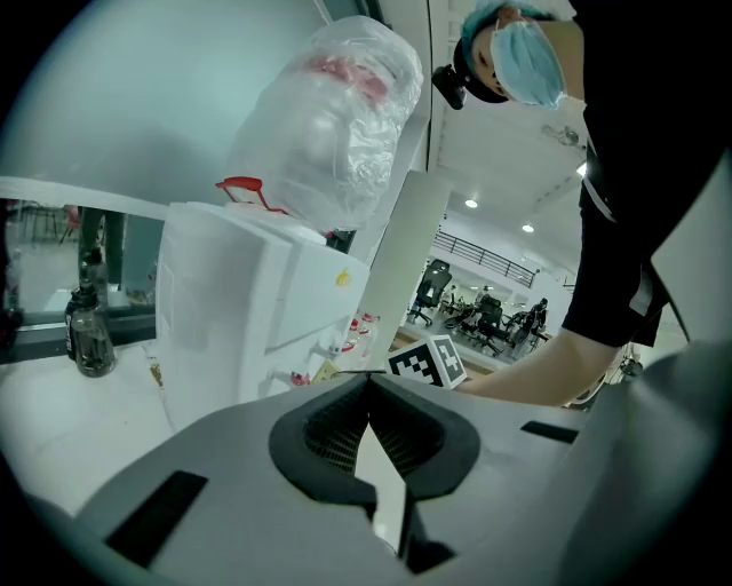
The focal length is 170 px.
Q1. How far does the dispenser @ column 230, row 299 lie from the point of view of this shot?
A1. 10 cm

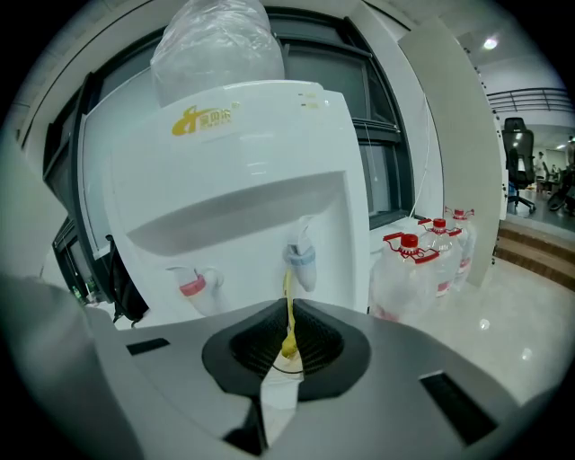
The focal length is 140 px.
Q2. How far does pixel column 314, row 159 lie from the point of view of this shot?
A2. 12 cm

